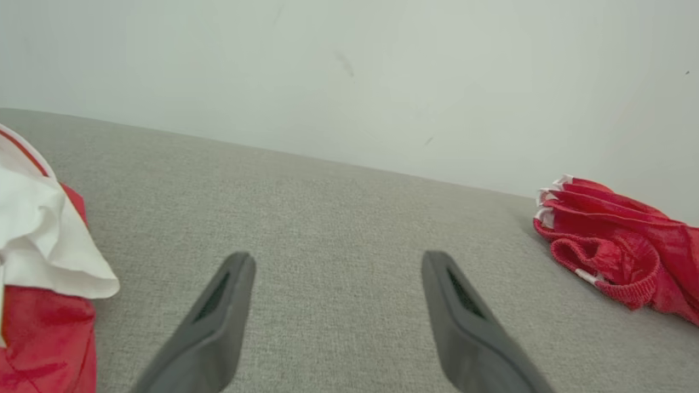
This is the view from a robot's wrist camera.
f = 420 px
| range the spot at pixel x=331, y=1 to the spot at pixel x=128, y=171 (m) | 0.364 |
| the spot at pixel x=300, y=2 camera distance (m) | 0.552 |
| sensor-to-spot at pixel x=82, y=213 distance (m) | 0.255 |
